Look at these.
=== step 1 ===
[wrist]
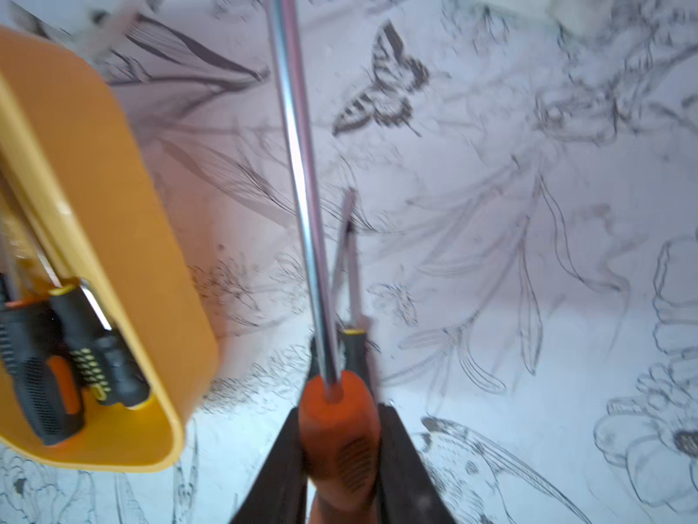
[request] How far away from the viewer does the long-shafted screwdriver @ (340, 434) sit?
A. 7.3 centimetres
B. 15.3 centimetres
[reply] A
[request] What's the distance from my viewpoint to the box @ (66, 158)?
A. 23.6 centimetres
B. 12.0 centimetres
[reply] B
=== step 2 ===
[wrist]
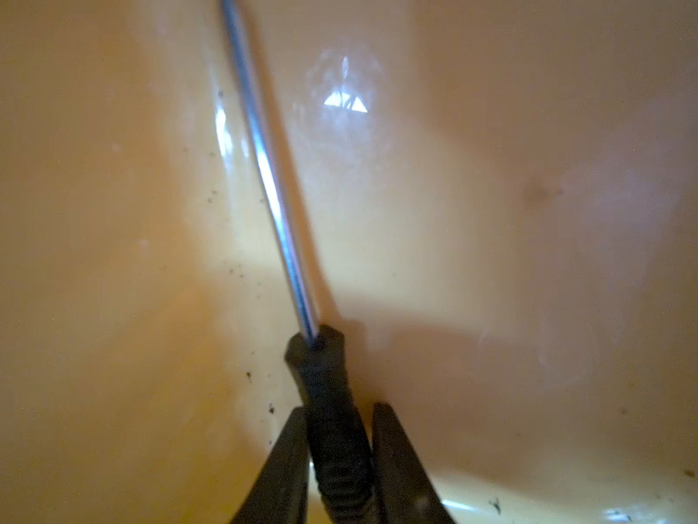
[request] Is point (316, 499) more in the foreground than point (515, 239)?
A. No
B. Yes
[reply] A
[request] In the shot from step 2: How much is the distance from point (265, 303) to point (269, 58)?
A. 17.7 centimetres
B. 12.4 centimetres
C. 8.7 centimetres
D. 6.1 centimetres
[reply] D
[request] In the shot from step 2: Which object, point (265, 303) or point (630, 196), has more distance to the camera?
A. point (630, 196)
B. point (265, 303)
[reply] B
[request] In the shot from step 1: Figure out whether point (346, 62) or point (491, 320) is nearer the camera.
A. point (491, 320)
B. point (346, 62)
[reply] A
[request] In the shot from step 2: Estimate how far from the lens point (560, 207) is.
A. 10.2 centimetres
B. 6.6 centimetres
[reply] B
